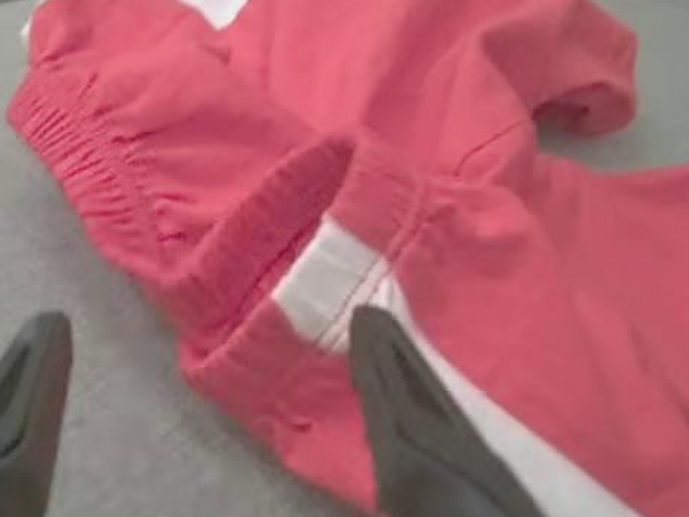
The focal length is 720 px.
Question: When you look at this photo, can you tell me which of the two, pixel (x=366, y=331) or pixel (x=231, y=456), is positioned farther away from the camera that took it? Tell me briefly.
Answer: As for pixel (x=366, y=331) and pixel (x=231, y=456), the farther away is pixel (x=231, y=456).

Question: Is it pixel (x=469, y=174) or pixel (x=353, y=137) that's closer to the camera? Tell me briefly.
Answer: Comparing pixel (x=469, y=174) with pixel (x=353, y=137), the nearer to the camera is pixel (x=353, y=137).

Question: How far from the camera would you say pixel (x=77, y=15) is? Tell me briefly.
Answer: Pixel (x=77, y=15) sits 20.4 centimetres from the camera.

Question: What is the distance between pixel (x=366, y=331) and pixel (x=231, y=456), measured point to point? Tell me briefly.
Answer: The distance from pixel (x=366, y=331) to pixel (x=231, y=456) is 7.4 centimetres.

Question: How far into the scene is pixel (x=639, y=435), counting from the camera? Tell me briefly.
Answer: The camera is separated from pixel (x=639, y=435) by 15.0 centimetres.

